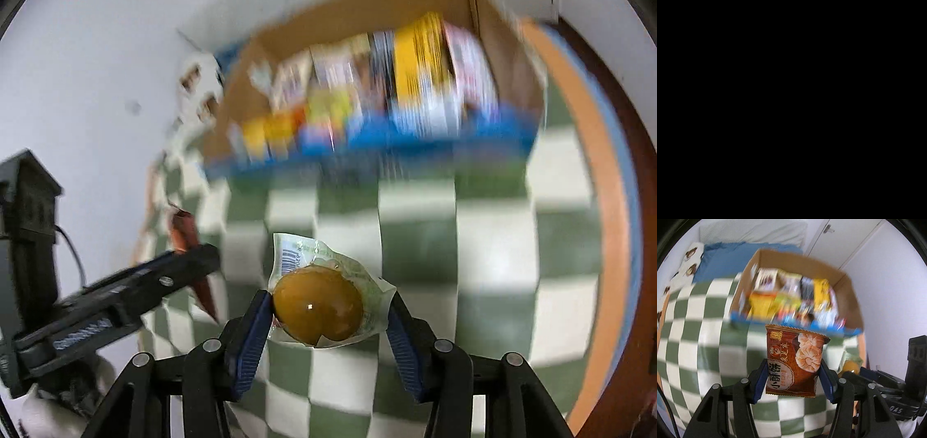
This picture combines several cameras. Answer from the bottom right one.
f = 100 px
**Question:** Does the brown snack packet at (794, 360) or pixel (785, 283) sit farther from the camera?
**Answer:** pixel (785, 283)

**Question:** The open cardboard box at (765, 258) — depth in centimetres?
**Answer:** 28.5

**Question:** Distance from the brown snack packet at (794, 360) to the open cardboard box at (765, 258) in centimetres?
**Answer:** 35.4

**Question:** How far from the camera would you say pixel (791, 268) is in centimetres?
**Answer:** 33.5

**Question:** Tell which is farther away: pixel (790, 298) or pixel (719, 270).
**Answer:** pixel (719, 270)

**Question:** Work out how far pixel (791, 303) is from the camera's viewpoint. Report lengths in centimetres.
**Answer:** 29.7

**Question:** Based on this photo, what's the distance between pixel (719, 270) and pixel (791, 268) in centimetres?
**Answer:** 82.2

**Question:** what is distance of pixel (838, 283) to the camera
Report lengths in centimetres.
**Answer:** 37.2

